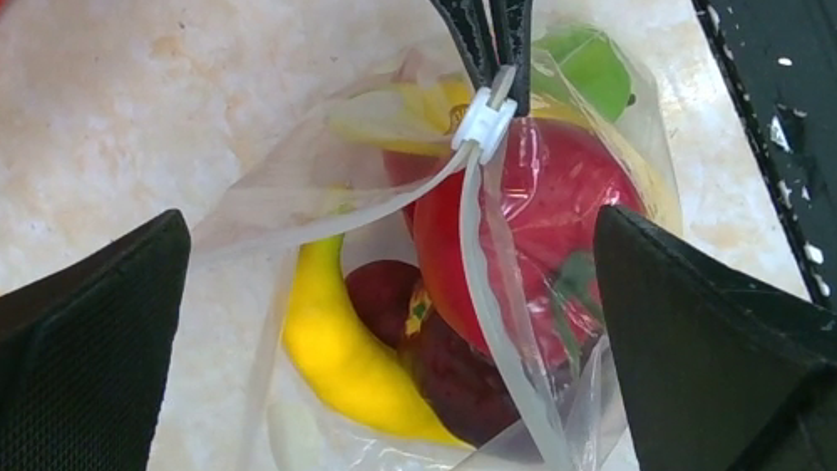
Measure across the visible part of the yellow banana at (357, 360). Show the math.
Physical size ≈ 3.3 cm
Opposite edges: (312, 388), (384, 345)
Size in the image = √((384 − 312)² + (388 − 345)²) = 84 px
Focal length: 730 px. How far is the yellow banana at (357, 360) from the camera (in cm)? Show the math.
Depth = focal length × physical size ÷ size in the image = 730 × 3.3 ÷ 84 = 28.7 cm
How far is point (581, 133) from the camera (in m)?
0.227
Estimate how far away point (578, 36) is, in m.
0.356
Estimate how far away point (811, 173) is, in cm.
35.1
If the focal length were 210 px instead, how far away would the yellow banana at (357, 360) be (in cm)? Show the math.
Depth = focal length × physical size ÷ size in the image = 210 × 3.3 ÷ 84 = 8.2 cm
